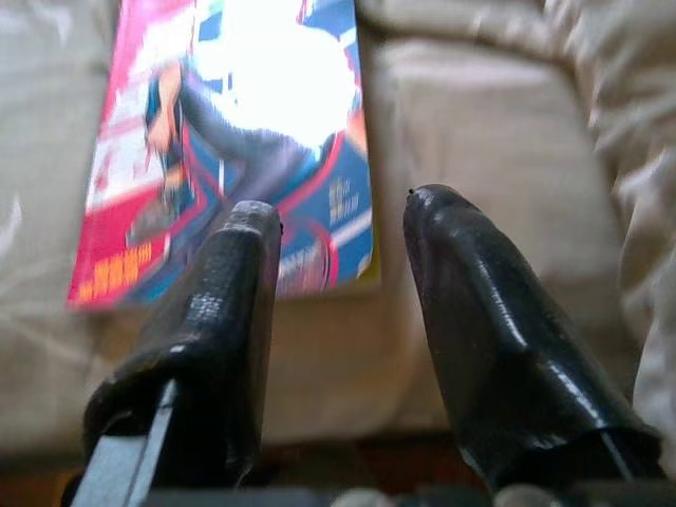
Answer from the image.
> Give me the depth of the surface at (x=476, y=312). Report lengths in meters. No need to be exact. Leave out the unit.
0.06
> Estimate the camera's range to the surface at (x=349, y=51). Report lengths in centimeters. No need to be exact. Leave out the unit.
23
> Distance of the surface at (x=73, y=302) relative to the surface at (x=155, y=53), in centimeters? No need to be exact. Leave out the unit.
15
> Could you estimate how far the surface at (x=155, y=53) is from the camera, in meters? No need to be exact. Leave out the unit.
0.25
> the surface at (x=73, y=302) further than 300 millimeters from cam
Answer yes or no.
No.
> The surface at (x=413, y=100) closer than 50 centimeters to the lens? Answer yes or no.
Yes.
